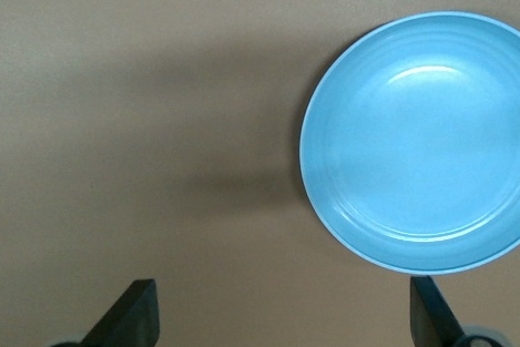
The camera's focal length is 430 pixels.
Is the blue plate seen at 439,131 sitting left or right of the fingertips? It's right for the blue plate seen at 439,131.
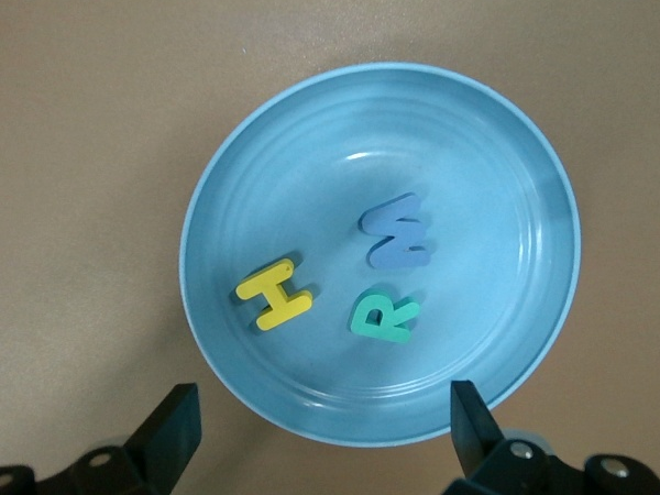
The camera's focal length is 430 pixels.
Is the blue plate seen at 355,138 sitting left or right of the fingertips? It's right for the blue plate seen at 355,138.
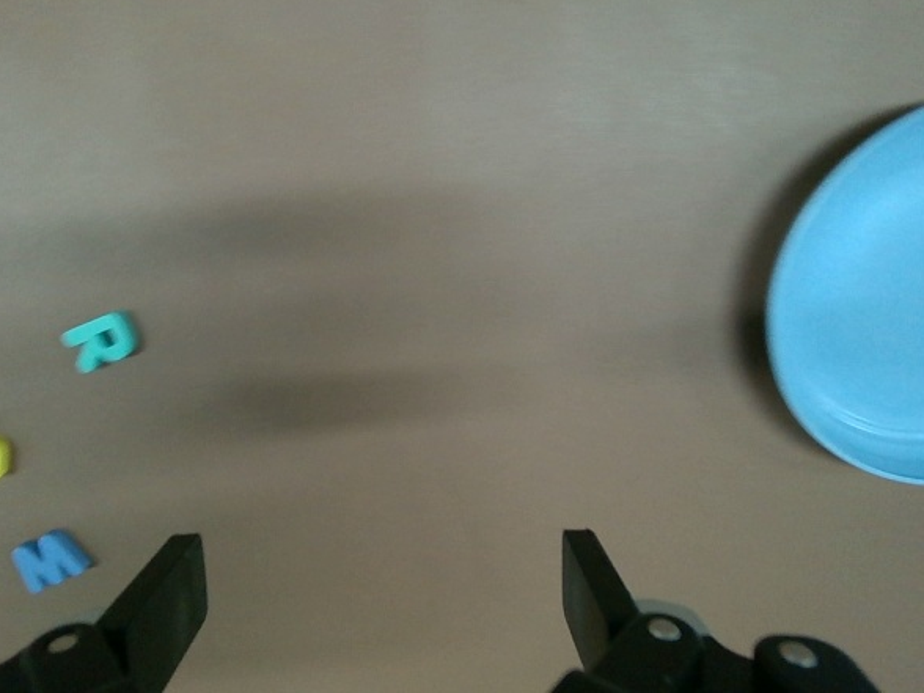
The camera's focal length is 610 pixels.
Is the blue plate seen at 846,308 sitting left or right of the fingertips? It's right for the blue plate seen at 846,308.
